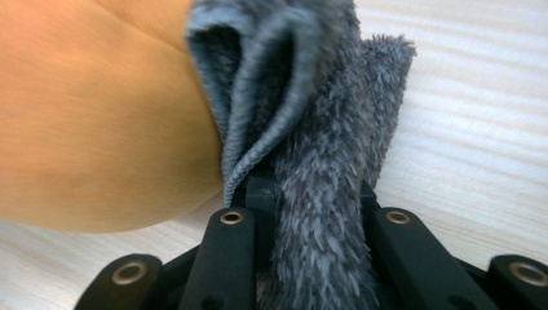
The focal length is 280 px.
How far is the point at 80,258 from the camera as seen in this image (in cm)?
13.9

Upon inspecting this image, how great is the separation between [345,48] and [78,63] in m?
0.074

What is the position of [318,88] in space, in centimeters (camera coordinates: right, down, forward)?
(1.3, -2.0, 8.1)

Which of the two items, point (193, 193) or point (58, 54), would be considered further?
point (193, 193)

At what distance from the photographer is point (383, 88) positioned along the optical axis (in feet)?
0.362

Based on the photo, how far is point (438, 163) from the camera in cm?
13.1

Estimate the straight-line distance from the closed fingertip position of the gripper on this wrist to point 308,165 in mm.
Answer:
38

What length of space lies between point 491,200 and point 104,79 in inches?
6.09

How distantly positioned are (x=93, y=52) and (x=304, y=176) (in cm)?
6.4

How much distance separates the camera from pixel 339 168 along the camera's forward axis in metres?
0.073

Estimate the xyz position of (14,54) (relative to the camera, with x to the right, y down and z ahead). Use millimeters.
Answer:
(-61, -24, 66)

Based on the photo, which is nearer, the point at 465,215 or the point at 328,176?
the point at 328,176

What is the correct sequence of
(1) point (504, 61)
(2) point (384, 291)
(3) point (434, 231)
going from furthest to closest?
(1) point (504, 61) → (3) point (434, 231) → (2) point (384, 291)

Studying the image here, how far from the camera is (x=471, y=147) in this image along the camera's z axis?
0.132 meters

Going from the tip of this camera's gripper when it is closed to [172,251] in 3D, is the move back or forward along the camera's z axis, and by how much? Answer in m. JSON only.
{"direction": "forward", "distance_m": 0.020}

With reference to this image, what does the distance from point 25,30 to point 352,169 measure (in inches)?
3.43

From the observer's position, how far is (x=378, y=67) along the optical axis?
4.47 inches

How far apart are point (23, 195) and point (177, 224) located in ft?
0.223

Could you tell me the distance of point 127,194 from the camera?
9.0 centimetres

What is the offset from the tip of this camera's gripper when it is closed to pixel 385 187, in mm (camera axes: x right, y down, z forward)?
(43, 7, 17)

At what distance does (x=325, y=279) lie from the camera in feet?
0.207

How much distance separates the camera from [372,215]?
3.06 inches

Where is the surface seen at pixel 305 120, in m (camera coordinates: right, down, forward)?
(0.009, -0.010, 0.080)

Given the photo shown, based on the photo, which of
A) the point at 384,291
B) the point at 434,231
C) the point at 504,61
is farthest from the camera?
the point at 504,61

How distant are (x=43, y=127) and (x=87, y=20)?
3.0cm

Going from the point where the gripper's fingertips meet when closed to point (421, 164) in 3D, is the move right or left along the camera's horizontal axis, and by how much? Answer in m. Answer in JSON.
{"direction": "right", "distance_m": 0.061}

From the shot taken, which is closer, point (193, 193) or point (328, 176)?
point (328, 176)
